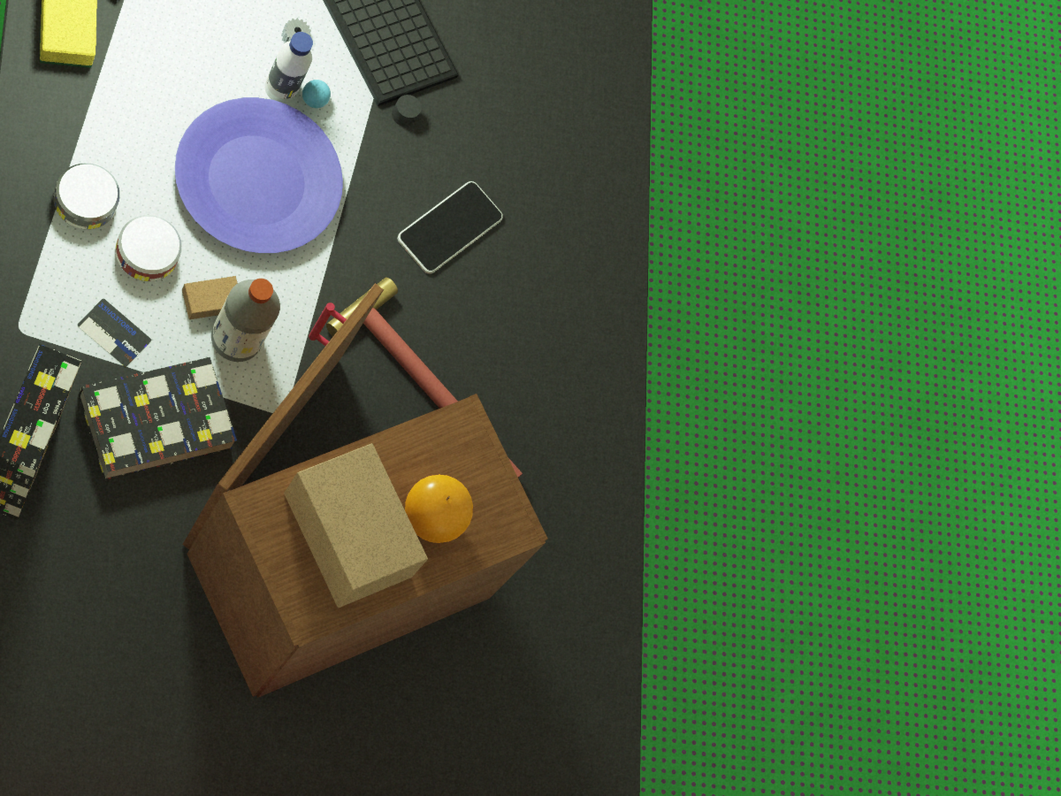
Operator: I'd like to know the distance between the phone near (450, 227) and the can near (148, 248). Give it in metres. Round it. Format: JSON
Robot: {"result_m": 0.4}
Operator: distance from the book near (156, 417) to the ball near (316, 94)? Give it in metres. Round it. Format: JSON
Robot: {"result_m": 0.5}
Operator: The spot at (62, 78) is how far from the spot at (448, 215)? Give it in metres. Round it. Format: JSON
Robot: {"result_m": 0.6}
